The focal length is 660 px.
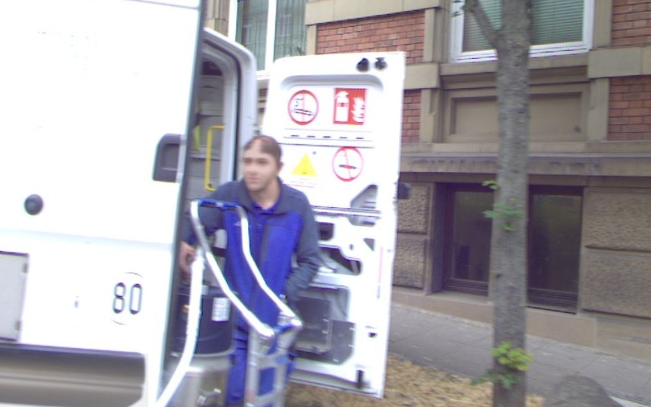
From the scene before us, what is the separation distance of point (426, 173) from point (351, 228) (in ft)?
13.9

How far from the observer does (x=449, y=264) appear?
7832 mm

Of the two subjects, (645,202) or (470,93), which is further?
(470,93)

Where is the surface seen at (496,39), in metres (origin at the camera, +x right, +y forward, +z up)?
(1.07, 4.06, 0.98)

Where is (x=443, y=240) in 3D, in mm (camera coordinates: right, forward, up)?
(1396, 7739, -425)

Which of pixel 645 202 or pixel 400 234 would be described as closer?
pixel 400 234

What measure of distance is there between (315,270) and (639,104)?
15.4ft

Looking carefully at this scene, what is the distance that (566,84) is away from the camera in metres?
6.95

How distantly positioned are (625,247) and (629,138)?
1036mm

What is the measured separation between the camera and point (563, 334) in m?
6.65

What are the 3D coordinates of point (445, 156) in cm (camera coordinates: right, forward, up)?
(137, 748, 52)

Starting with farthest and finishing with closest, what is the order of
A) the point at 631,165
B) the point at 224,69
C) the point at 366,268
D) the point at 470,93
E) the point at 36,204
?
the point at 470,93
the point at 631,165
the point at 224,69
the point at 366,268
the point at 36,204

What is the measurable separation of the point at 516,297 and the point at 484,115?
398 centimetres

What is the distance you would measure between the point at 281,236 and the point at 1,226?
120cm

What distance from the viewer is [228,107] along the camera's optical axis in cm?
381

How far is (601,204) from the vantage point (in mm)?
6513

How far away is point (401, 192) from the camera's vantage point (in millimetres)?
3444

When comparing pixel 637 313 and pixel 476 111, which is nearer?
pixel 637 313

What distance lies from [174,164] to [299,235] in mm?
818

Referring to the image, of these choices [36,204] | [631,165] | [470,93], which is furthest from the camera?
[470,93]

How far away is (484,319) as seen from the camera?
281 inches

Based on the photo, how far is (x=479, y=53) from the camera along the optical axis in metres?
7.70

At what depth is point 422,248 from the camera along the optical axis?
7663mm
